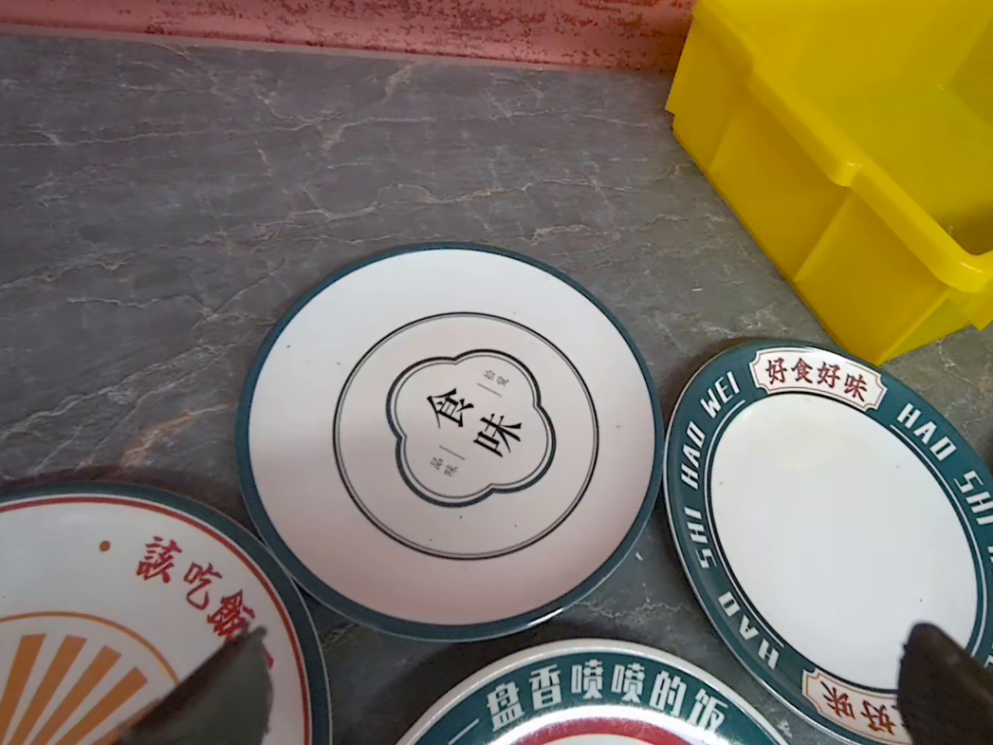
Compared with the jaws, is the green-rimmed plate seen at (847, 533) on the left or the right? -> The answer is right.
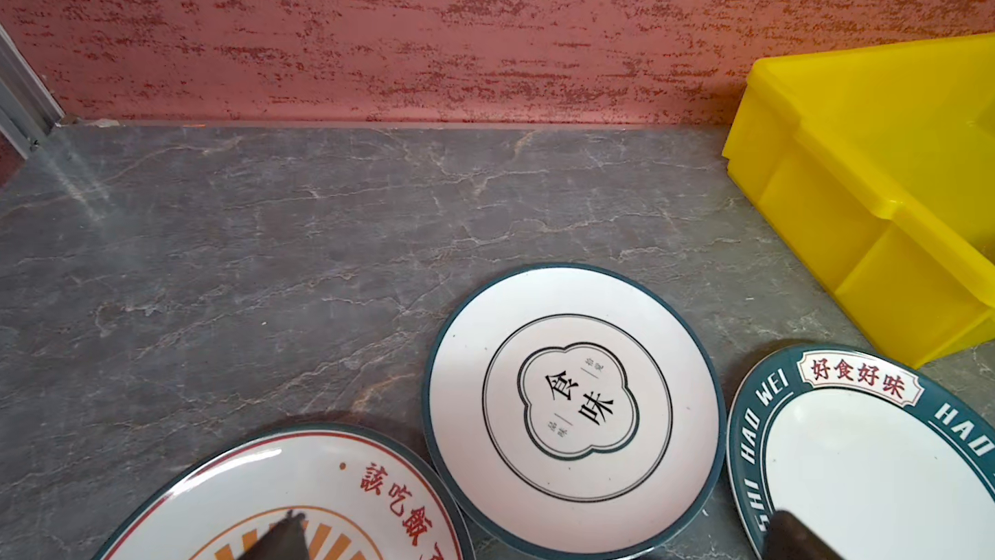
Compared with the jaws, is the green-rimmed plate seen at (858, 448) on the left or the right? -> The answer is right.
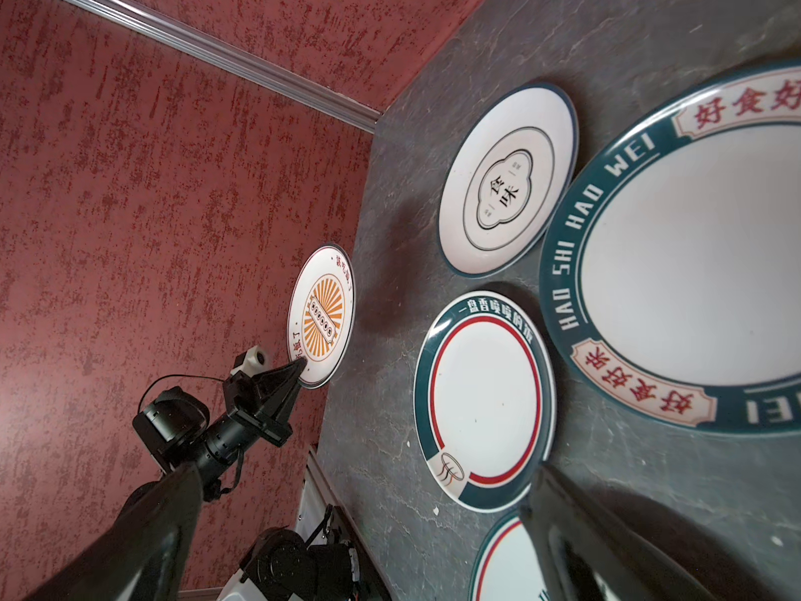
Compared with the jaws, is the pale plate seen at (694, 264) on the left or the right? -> The answer is right.
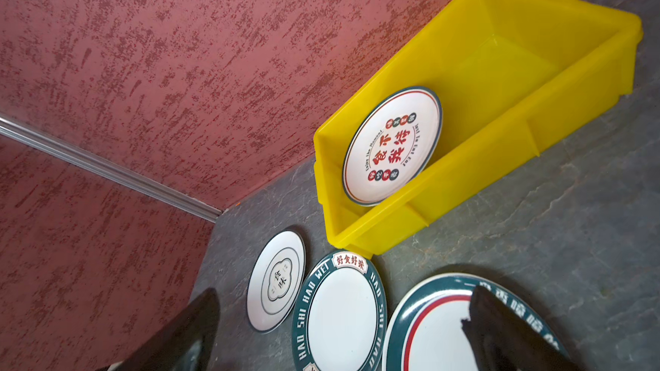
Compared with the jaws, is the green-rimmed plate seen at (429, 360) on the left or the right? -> The answer is right.
